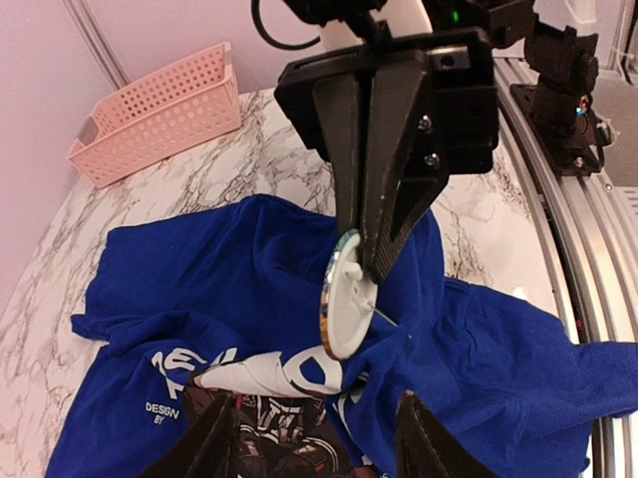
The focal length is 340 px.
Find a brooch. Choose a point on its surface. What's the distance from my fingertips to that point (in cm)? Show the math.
Where the fingertips would meet: pixel (317, 409), depth ≈ 9.3 cm
Brooch: pixel (344, 308), depth ≈ 9.9 cm
Ahead = object depth - fingertip depth = 9.9 - 9.3 = 0.6 cm
Right of the fingertips ≈ 0.8 cm
Down from the fingertips ≈ -3.1 cm
Distance = √(ahead² + right² + down²) = √(0.6² + 0.8² + (-3.1)²) = 3.3 cm
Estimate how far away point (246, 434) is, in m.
0.217
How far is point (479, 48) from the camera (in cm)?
11.4
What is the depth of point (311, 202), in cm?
35.3
